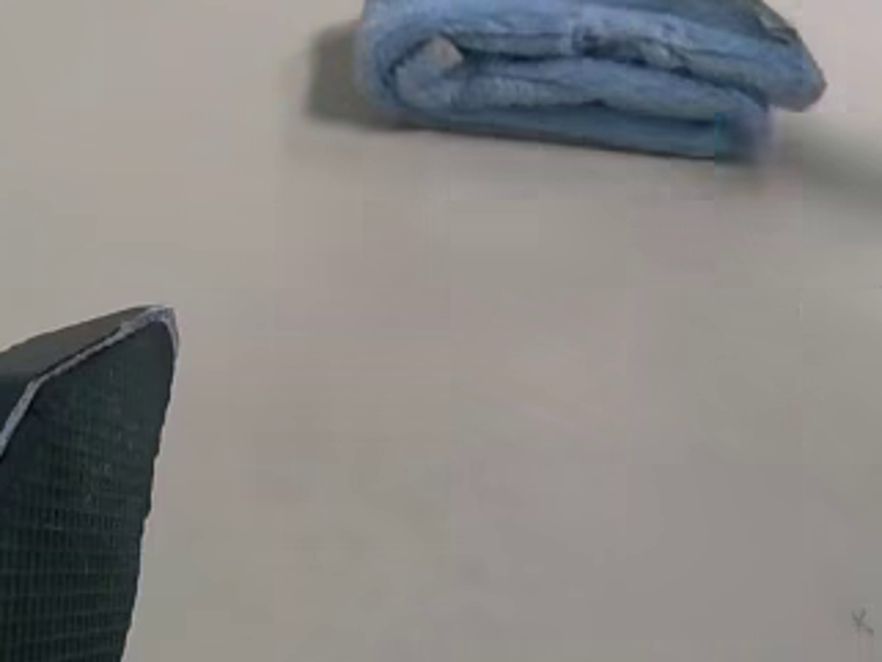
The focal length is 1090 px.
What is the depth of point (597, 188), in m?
0.340
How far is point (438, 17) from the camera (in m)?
0.361
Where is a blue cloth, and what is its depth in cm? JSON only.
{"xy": [611, 50], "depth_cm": 36.6}
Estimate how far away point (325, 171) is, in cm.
32.6
